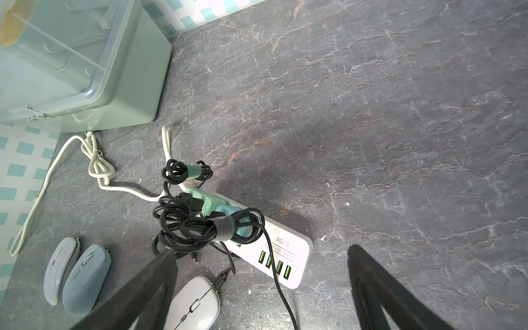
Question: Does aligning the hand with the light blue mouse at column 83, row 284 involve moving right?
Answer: nope

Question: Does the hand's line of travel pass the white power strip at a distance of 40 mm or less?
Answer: nope

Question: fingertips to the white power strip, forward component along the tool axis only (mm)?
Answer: 82 mm

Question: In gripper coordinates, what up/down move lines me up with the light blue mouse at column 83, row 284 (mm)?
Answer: 223 mm down

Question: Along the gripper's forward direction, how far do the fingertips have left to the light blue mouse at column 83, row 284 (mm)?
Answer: 123 mm

